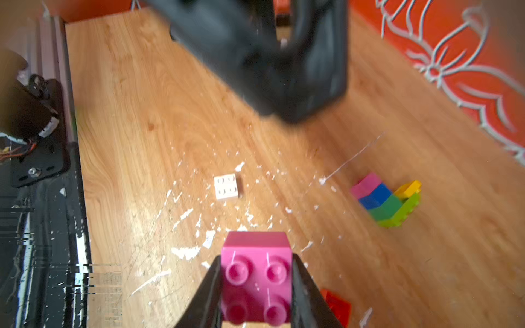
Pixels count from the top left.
In gripper-forward terms, how far away is the pink brick at (369,183) from the tips in mm? Answer: ~200 millimeters
Q: lateral offset of the pink brick at (369,183) from the end effector's fingertips. Report lengths in mm. Answer: 188 millimeters to the right
